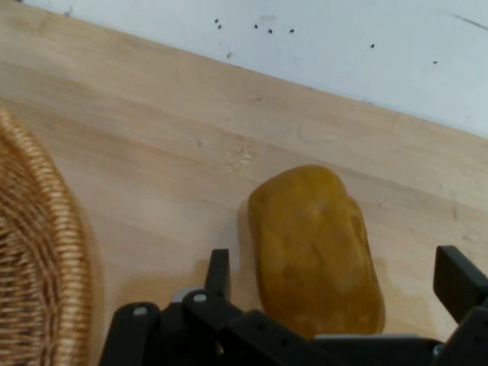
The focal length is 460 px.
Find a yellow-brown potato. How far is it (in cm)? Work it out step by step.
Pixel: (316, 248)
Edges: (255, 270), (368, 242)
Size in pixels = sqrt((368 - 255)^2 + (270 - 242)^2) = 116 px
Actual size: about 5.2 cm
Depth = focal length * actual size / size in pixels = 460 * 5.2 / 116 = 20.6 cm
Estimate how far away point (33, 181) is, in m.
0.187
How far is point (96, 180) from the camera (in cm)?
27.0
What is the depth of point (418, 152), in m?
0.271
